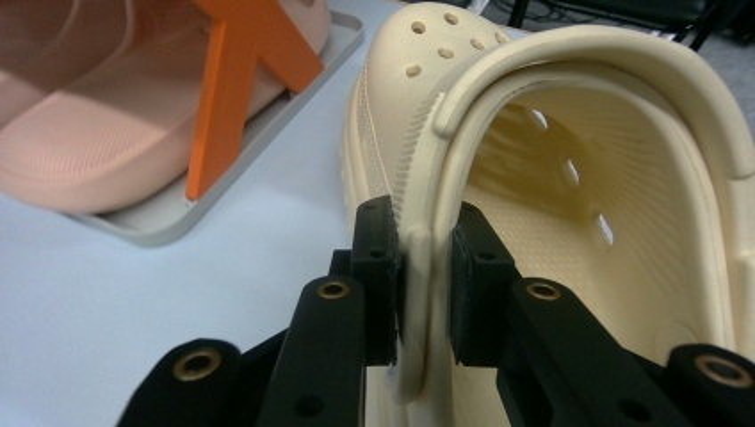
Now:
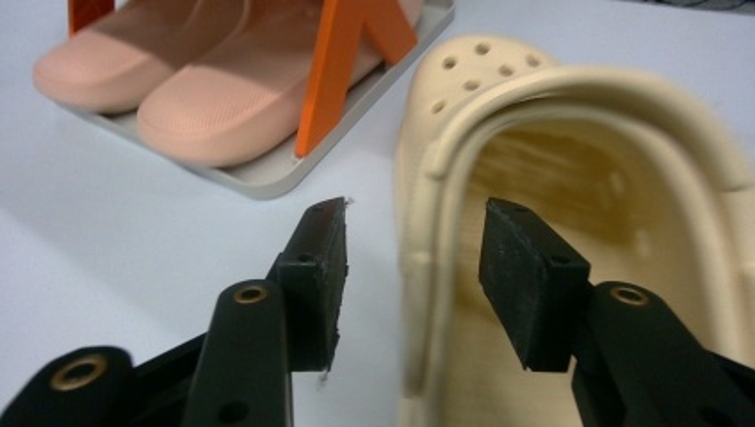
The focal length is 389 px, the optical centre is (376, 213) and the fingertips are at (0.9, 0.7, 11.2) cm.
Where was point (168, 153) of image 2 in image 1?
[27, 201]
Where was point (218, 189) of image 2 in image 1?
[95, 238]
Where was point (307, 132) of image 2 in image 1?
[199, 170]
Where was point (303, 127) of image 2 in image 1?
[193, 168]
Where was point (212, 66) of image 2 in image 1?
[85, 96]
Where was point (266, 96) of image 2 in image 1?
[150, 134]
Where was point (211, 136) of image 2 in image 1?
[81, 179]
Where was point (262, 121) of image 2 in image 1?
[145, 161]
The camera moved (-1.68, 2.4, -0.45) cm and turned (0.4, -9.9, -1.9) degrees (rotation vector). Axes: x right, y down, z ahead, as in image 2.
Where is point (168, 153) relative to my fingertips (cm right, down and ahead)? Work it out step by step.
In image 1: (27, 201)
Lens distortion: small
Without the rotation = (27, 201) rotated by (-0.4, 9.9, 1.9) degrees = (133, 196)
Disparity in y = 196 - 153 = 43 px
Pixels from centre = 196 - 213 = -17 px
Depth = (focal length · move down - pixels from centre · move ahead) / disparity = (389 · 2.4 - (-17) · (-0.45)) / 43 = (933.6 - 7.65) / 43 = 925.95 / 43 = 21.5 cm
Right of the camera = (x - centre x) · depth / focal length = (168 - 376) · 21.5 / 389 = -11.5 cm
Down from the camera = (y - centre y) · depth / focal length = (153 - 213) · 21.5 / 389 = -3.3 cm
Offset = (right, down, depth) - fingertips = (-11.5, -3.3, 21.5) - (0.9, 0.7, 11.2) = (-12.4, -4.0, 10.3) cm
Between the fingers? no
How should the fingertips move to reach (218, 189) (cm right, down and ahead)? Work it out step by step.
In image 1: (95, 238)
Lens distortion: small
Without the rotation = (95, 238) rotated by (-0.4, 9.9, 1.9) degrees = (186, 231)
Disparity in y = 231 - 189 = 42 px
Pixels from centre = 231 - 213 = 18 px
Depth = (focal length · move down - pixels from centre · move ahead) / disparity = (389 · 2.4 - 18 · (-0.45)) / 42 = (933.6 - (-8.1)) / 42 = 941.7 / 42 = 22.4 cm
Right of the camera = (x - centre x) · depth / focal length = (218 - 376) · 22.4 / 389 = -9.1 cm
Down from the camera = (y - centre y) · depth / focal length = (189 - 213) · 22.4 / 389 = -1.4 cm
Offset = (right, down, depth) - fingertips = (-9.1, -1.4, 22.4) - (0.9, 0.7, 11.2) = (-10.0, -2.1, 11.2) cm
Between the fingers? no
